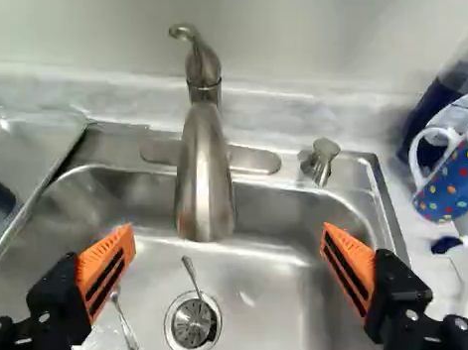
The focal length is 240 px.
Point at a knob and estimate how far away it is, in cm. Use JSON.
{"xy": [322, 162], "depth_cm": 39.0}
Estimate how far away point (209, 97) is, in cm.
31.8
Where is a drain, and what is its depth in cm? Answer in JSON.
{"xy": [192, 323], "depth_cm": 47.6}
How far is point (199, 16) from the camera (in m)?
0.355
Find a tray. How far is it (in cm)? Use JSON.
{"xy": [33, 142], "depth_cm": 47.0}
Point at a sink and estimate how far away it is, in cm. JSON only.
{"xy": [286, 325], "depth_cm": 46.7}
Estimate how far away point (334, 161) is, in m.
0.439
